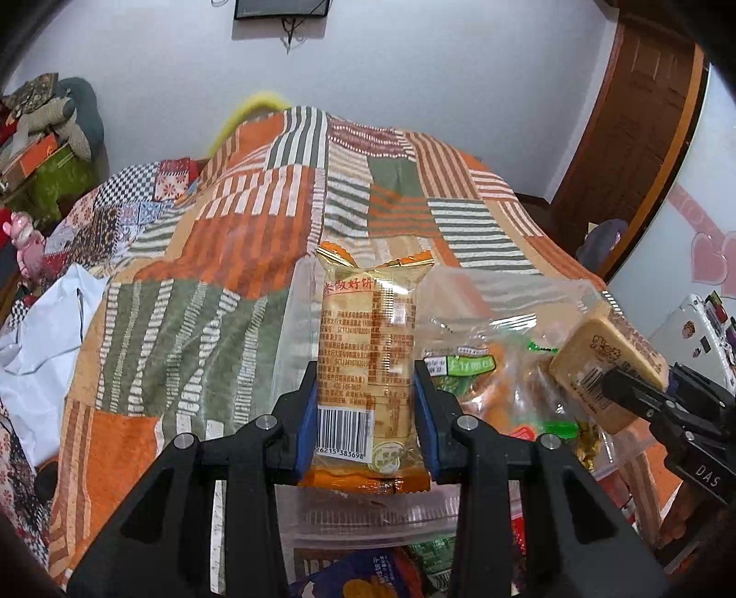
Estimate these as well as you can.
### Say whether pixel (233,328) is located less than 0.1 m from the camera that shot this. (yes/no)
No

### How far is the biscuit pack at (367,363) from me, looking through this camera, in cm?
About 9.6 cm.

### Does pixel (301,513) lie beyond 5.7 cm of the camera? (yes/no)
Yes

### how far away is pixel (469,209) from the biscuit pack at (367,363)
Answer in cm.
About 46.4 cm apart.

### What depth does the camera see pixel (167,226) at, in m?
Estimated at 0.332 m.

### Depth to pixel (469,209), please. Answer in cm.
I'd estimate 48.0 cm.

